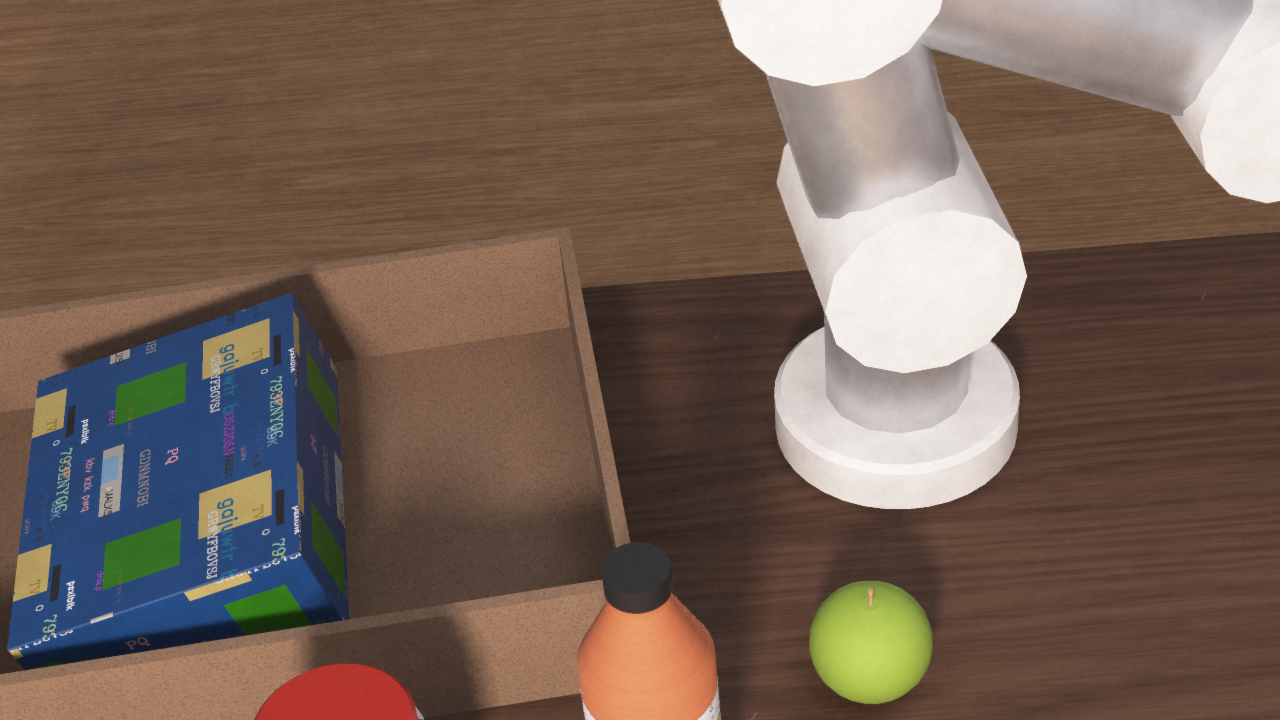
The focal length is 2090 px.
Which one is more in the foreground, the spot at (192, 670) or the bottle located at (646, 646)? the bottle located at (646, 646)
how far is it the bottle located at (646, 646) to the spot at (269, 266) 1.92 m
How far into the scene is the spot at (668, 153), counting from the camera? 2.87 m
What's the depth to the box located at (184, 494)? 1.10 m
Determine whether the spot at (541, 278) or the spot at (1112, 234) is closer to the camera. the spot at (541, 278)
Farther one, the spot at (397, 368) or the spot at (119, 658)? the spot at (397, 368)
depth of the spot at (269, 266) 2.75 m
Calculate the distance from the box located at (184, 494) to the spot at (192, 670). 0.11 m
